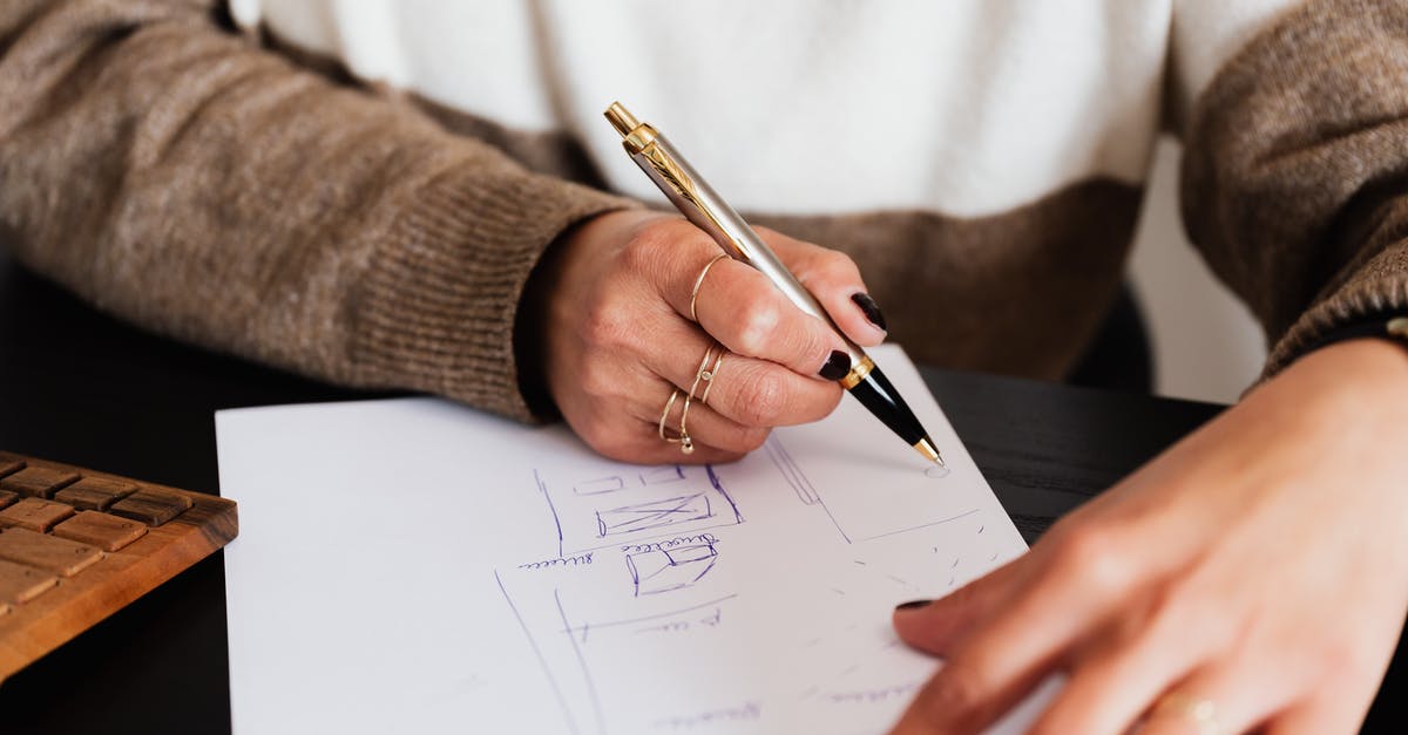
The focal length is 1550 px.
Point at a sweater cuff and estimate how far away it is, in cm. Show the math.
Position in the image: (459, 285)
Edges: (388, 386), (537, 175)
Span in pixels = √((537 - 388)² + (386 - 175)²) = 258 px
Real span ≈ 7.9 cm
Depth = focal length × real span / span in pixels = 1550 × 7.9 / 258 = 47.5 cm
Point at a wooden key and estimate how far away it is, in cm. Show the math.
Position in the image: (100, 530)
Edges: (54, 526), (146, 533)
Span in pixels = √((146 - 54)² + (533 - 526)²) = 92 px
Real span ≈ 2.2 cm
Depth = focal length × real span / span in pixels = 1550 × 2.2 / 92 = 37.1 cm
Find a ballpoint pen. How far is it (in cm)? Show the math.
Position in the image: (763, 260)
Edges: (611, 103), (941, 463)
Span in pixels = √((941 - 611)² + (463 - 103)²) = 488 px
Real span ≈ 13.2 cm
Depth = focal length × real span / span in pixels = 1550 × 13.2 / 488 = 41.9 cm
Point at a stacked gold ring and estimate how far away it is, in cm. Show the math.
Position in the image: (690, 399)
Edges: (670, 442), (718, 345)
Span in pixels = √((718 - 670)² + (442 - 345)²) = 108 px
Real span ≈ 2.9 cm
Depth = focal length × real span / span in pixels = 1550 × 2.9 / 108 = 41.6 cm
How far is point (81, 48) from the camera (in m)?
0.576
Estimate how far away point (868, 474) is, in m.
0.429
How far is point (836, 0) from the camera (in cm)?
57.0
